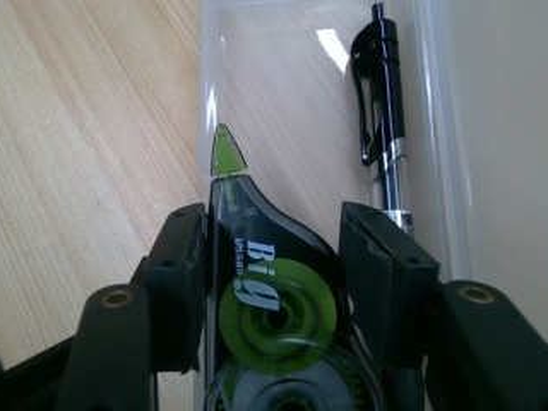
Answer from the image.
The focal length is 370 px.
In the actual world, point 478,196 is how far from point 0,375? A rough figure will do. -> about 14 cm
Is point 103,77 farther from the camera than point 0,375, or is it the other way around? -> point 103,77
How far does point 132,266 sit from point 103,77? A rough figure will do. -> about 8 cm
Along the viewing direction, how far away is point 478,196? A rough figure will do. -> about 13 cm
